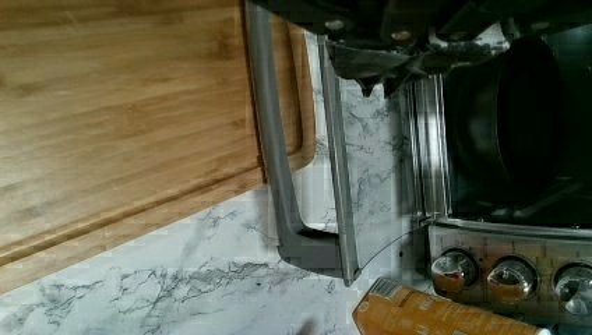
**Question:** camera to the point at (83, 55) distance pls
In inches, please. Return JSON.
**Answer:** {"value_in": 10.2}

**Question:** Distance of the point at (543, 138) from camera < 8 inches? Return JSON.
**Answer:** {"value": false}

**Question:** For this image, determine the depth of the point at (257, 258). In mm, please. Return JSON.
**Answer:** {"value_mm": 357}

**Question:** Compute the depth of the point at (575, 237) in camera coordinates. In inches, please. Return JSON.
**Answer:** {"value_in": 14.0}

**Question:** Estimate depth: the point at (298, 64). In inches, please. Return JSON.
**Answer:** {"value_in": 14.0}

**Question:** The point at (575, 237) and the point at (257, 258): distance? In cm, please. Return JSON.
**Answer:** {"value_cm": 26.3}

